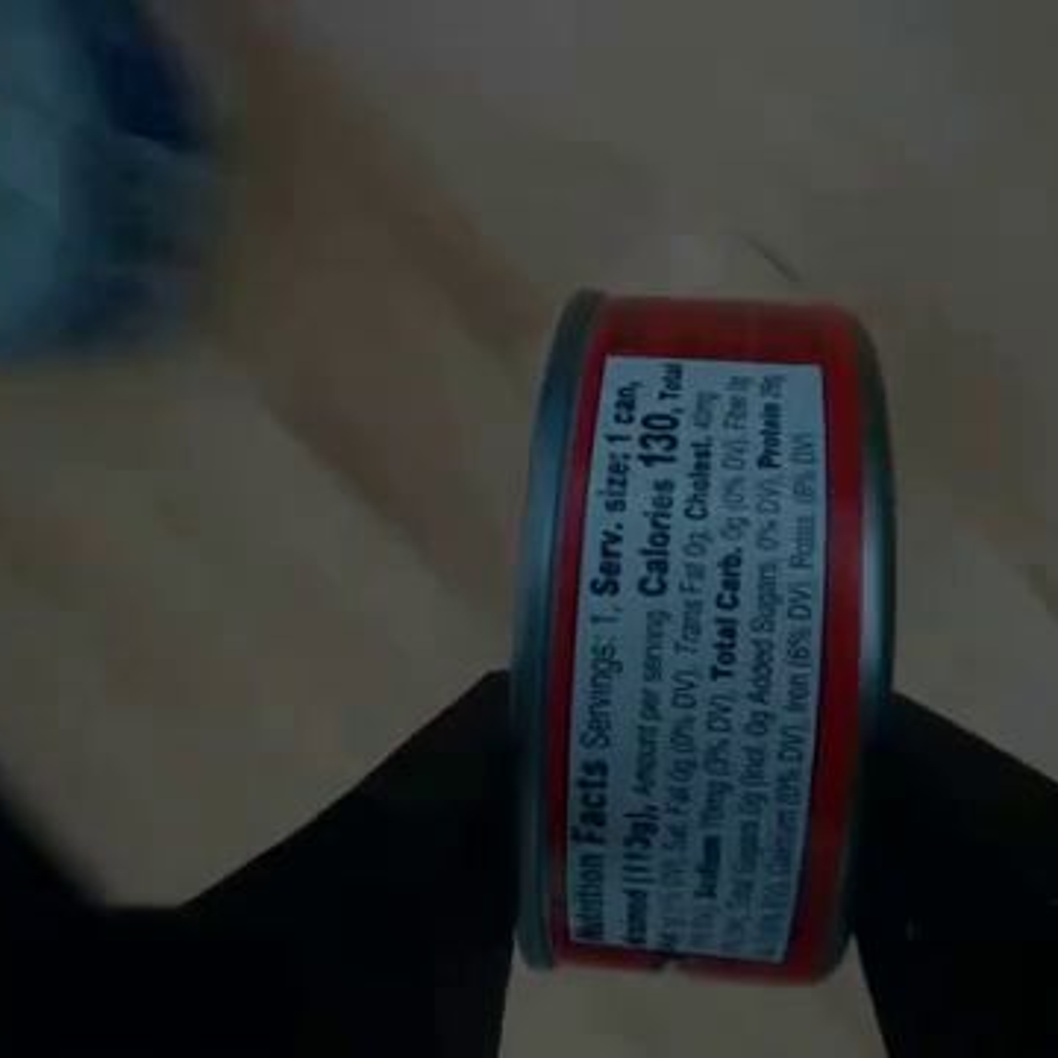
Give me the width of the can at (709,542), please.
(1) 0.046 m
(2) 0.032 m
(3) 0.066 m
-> 2
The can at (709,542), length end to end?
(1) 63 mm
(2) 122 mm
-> 1
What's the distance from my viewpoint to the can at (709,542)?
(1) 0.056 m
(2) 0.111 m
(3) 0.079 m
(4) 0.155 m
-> 3
